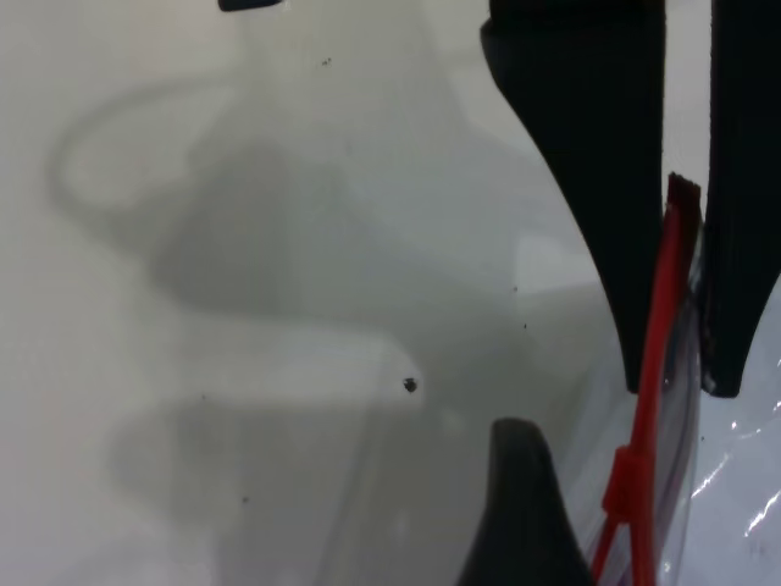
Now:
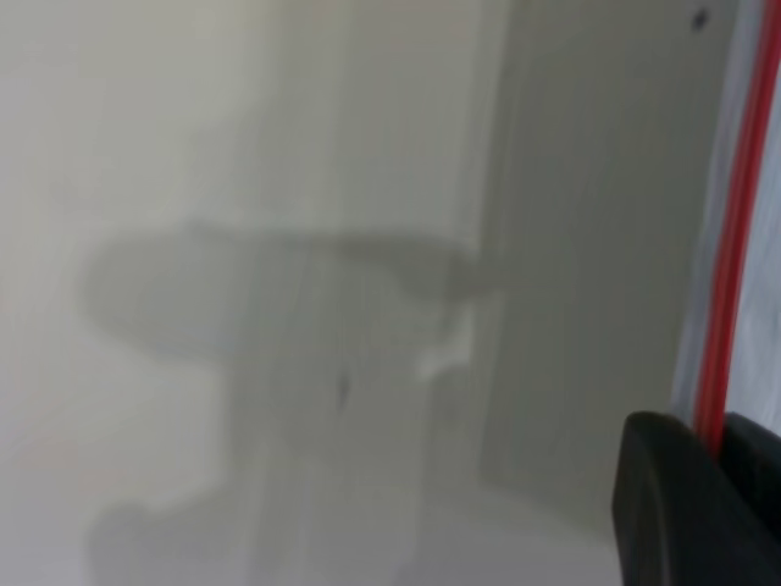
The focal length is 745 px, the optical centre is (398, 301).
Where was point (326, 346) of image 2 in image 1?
out of view
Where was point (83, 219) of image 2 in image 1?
out of view
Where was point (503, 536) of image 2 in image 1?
out of view
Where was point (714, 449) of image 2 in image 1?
on the gripper
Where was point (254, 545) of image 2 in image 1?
out of view
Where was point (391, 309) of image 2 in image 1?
out of view
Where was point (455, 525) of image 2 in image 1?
out of view
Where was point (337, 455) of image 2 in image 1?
out of view
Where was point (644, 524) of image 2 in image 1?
on the gripper
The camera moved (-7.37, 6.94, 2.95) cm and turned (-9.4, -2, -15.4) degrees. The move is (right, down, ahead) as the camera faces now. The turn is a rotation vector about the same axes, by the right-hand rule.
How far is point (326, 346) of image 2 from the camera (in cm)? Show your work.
Match in image 1: out of view, so can't triangulate
Estimated depth ≈ 19.6 cm
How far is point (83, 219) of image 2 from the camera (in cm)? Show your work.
Match in image 1: out of view, so can't triangulate
Estimated depth ≈ 18.6 cm
